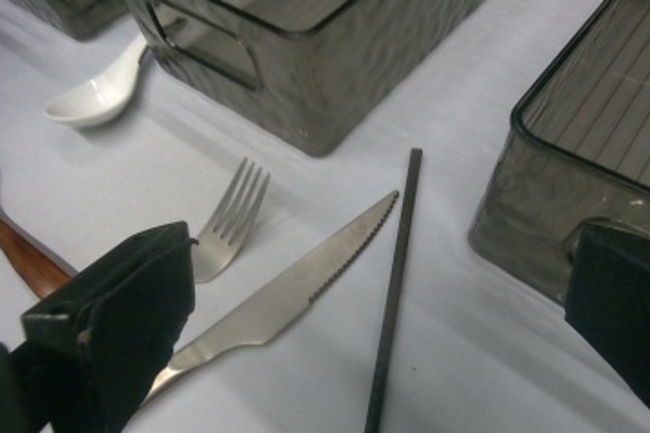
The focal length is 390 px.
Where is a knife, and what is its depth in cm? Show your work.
Pixel: (266, 313)
Edges: (261, 287), (289, 323)
Span in pixels = sqrt((289 - 261)^2 + (323 - 287)^2) = 46 px
Physical span: about 2.1 cm
Depth = focal length * physical span / span in pixels = 390 * 2.1 / 46 = 17.8 cm
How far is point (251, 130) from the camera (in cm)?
23.1
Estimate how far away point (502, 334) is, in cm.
16.0
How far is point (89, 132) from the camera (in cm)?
24.1
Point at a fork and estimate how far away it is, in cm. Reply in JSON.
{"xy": [222, 235], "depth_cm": 19.1}
